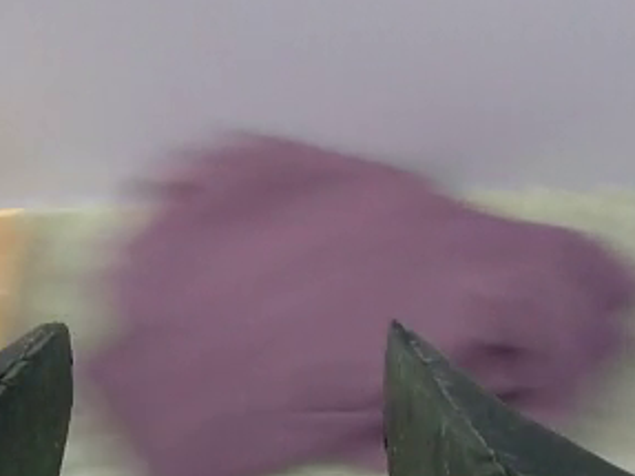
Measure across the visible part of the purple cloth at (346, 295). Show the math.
True size ≈ 33.7 cm
Edges: (116, 339), (603, 248)
Size in the image = √((603 - 116)² + (339 - 248)²) = 495 px
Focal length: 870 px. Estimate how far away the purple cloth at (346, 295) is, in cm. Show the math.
Distance from the camera = focal length × true size / size in the image = 870 × 33.7 / 495 = 59.2 cm
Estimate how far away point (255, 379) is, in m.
0.583
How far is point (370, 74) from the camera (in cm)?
56.6
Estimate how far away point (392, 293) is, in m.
0.570
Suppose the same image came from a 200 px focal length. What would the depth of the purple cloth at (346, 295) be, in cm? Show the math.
Distance from the camera = focal length × true size / size in the image = 200 × 33.7 / 495 = 13.6 cm
